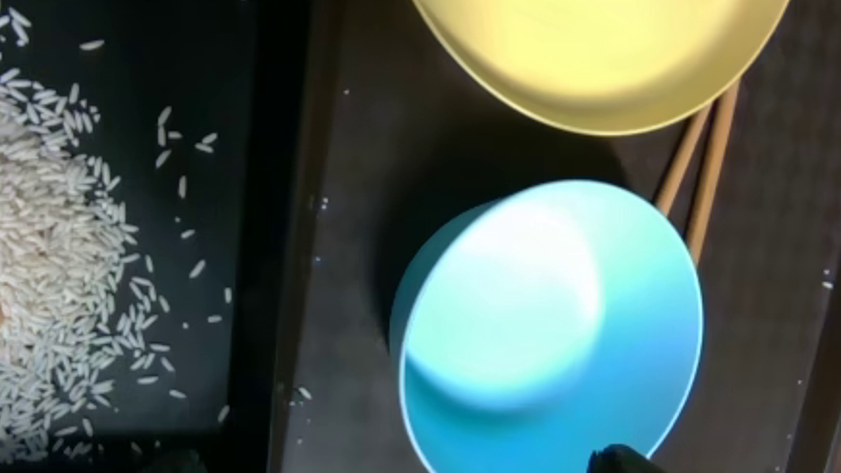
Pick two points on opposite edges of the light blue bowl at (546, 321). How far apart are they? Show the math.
Actual size ≈ 11.5 cm
Opposite edges: (400, 379), (701, 318)
Size in pixels = sqrt((701 - 400)^2 + (379 - 318)^2) = 307 px
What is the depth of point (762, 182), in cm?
29.2
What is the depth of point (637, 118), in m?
0.25
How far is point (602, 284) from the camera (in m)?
0.26
